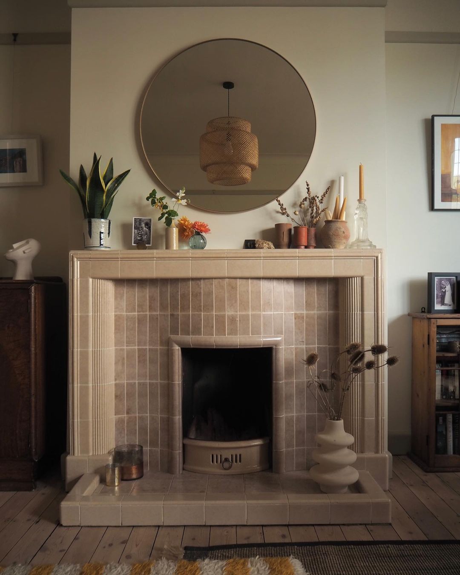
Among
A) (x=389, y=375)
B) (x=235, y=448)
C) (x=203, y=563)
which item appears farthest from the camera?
(x=389, y=375)

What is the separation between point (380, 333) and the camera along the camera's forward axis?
2.35m

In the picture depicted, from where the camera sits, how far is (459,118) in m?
2.85

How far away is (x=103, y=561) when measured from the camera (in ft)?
5.65

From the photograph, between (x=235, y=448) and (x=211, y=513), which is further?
(x=235, y=448)

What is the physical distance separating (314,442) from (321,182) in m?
1.40

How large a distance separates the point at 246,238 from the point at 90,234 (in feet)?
2.68

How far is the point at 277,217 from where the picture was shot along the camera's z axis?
249 centimetres

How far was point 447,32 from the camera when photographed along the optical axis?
281cm

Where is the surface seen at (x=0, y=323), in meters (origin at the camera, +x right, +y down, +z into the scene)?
(-1.19, 0.19, 2.37)

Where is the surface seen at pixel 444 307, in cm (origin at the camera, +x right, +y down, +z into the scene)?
(126, 12, 270)

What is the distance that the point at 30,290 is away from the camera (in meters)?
2.36

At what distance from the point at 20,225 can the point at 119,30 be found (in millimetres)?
1321

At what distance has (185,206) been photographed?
2492mm

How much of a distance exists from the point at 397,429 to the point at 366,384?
2.40 ft

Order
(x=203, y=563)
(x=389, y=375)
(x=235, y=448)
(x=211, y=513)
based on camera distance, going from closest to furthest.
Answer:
(x=203, y=563) < (x=211, y=513) < (x=235, y=448) < (x=389, y=375)

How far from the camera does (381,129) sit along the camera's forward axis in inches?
98.0

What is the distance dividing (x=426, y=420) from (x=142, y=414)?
159cm

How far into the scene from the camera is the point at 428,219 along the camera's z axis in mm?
2873

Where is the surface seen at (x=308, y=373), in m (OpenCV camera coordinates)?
(0.42, 0.46, 2.45)

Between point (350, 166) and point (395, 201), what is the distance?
0.55 metres

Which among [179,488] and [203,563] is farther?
[179,488]

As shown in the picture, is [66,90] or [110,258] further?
[66,90]
